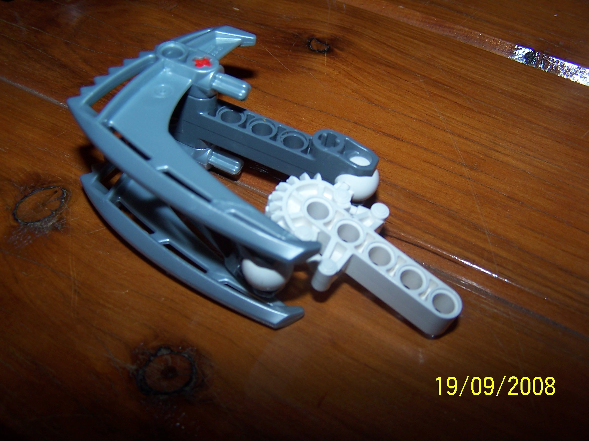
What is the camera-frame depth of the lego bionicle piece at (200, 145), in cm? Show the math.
Opposite edges: (78, 93), (302, 315)
Physical span parallel to the image plane ≈ 7.1 cm
Span in pixels = √((302 - 78)² + (315 - 93)²) = 315 px
Focal length ≈ 650 px
Depth = focal length × physical span / span in pixels = 650 × 7.1 / 315 = 14.7 cm
